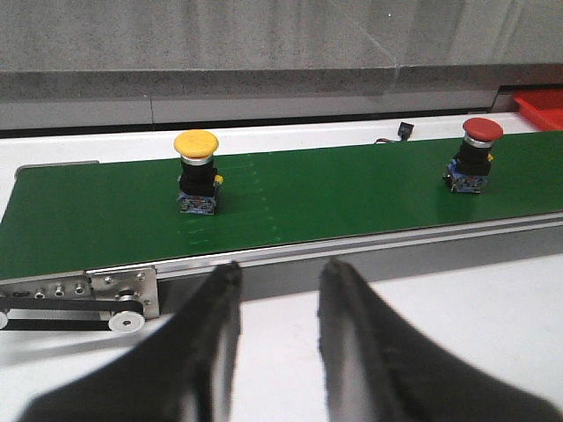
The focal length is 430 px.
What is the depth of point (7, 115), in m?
0.586
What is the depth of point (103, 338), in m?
0.376
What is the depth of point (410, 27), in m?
0.824
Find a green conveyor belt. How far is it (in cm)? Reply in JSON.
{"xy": [84, 215], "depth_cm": 39.4}
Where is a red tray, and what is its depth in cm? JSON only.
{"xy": [540, 105], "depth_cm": 79.0}
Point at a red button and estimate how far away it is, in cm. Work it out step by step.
Location: (481, 129)
Edge pixels: (465, 130), (502, 130)
Span in the image = 502 - 465 = 37 px
True span: about 3.7 cm
Distance from the camera = focal length * true span / span in the image = 430 * 3.7 / 37 = 43.0 cm
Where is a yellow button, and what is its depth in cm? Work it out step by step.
Location: (196, 142)
Edge pixels: (174, 144), (217, 144)
Span in the image = 217 - 174 = 43 px
True span: about 3.7 cm
Distance from the camera = focal length * true span / span in the image = 430 * 3.7 / 43 = 37.0 cm
